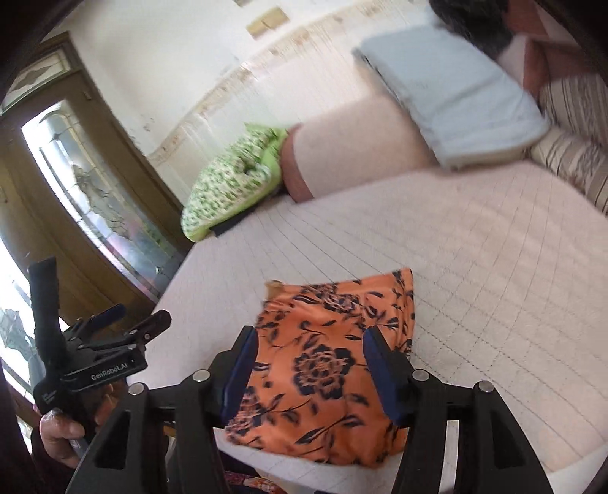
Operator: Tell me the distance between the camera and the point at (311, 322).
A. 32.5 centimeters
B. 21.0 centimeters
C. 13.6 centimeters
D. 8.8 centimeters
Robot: A
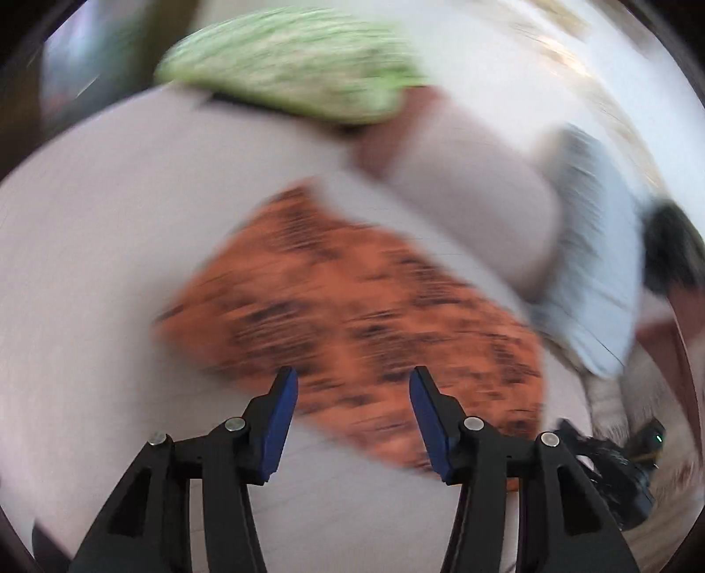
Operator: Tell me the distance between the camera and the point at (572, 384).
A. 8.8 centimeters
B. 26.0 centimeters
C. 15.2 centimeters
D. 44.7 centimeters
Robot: D
